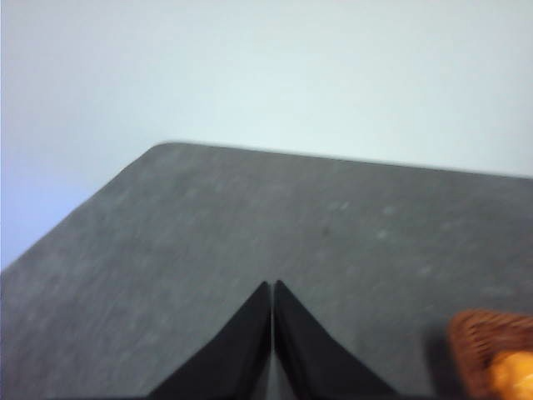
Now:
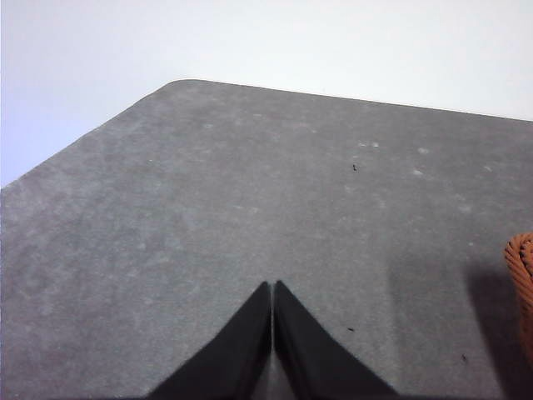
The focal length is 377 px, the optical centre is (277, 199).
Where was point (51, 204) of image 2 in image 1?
[47, 286]
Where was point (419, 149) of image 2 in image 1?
[384, 209]
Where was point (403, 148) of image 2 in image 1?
[370, 209]
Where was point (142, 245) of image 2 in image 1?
[134, 325]
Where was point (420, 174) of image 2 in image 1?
[385, 236]
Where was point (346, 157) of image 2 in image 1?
[318, 221]
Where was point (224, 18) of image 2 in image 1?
[204, 89]
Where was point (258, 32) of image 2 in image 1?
[236, 101]
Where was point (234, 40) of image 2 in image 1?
[214, 107]
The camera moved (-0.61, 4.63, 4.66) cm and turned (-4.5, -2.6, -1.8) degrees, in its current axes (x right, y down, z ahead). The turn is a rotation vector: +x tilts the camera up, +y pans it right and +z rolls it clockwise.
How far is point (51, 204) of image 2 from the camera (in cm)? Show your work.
Match in image 1: (47, 286)
Lens distortion: small
With the camera's turn undone = (47, 286) rotated by (4.5, 2.6, 1.8) degrees = (71, 247)
Shift in y = 247 - 204 = 43 px
Pixels from centre = 247 - 199 = 48 px
Depth = (focal length * move down - pixels from centre * move ahead) / shift = (377 * 4.63 - 48 * 4.66) / 43 = (1745.51 - 223.68) / 43 = 1521.83 / 43 = 35.4 cm
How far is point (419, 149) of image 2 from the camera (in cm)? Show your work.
Match in image 1: (384, 209)
Lens distortion: small
With the camera's turn undone = (384, 209) rotated by (4.5, 2.6, 1.8) degrees = (403, 183)
Shift in y = 183 - 149 = 34 px
Pixels from centre = 183 - 199 = -16 px
Depth = (focal length * move down - pixels from centre * move ahead) / shift = (377 * 4.63 - (-16) * 4.66) / 34 = (1745.51 - (-74.56)) / 34 = 1820.07 / 34 = 53.5 cm
